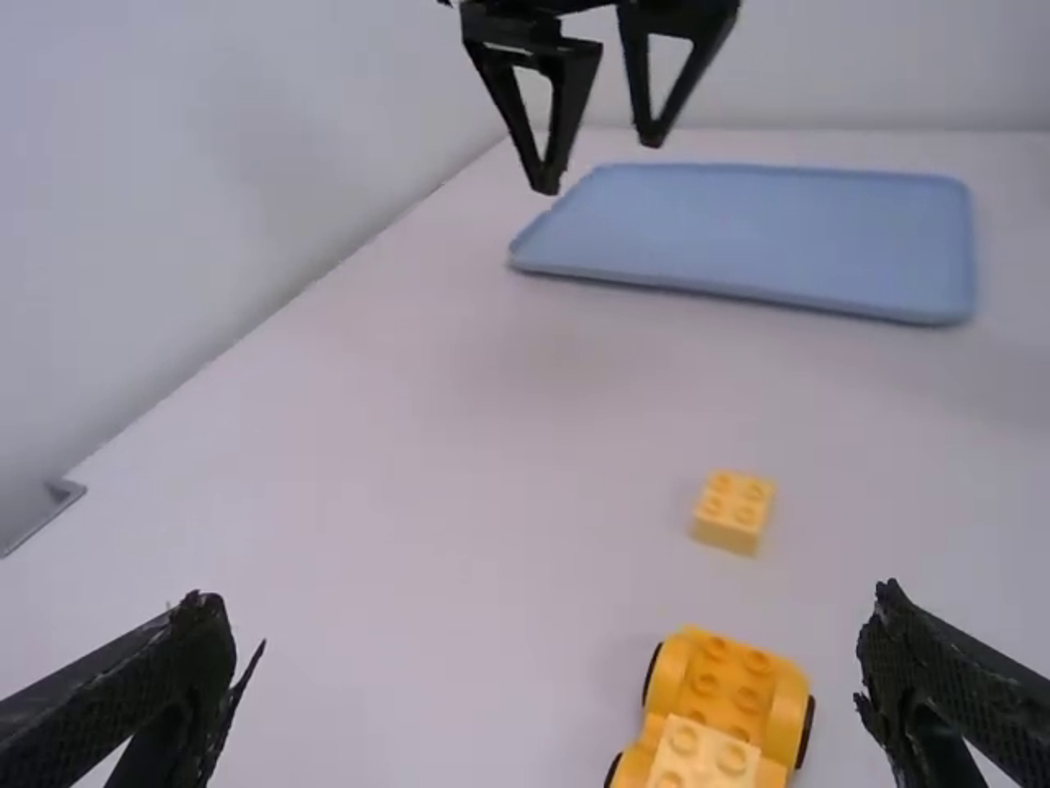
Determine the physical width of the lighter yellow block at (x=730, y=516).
That'd be about 0.033 m.
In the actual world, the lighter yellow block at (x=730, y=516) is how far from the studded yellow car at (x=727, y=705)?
Best guess: 0.097 m.
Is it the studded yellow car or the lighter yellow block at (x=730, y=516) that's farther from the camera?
The farther one is the lighter yellow block.
